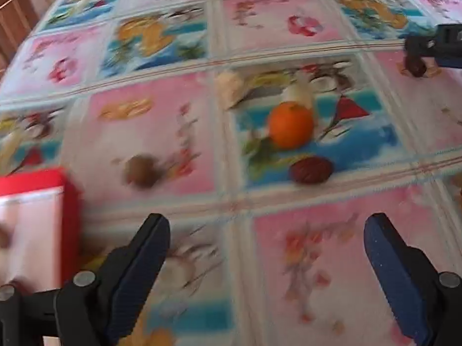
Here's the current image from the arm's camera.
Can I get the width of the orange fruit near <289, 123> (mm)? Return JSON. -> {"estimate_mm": 32}
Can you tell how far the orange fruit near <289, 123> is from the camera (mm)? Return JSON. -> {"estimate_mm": 201}
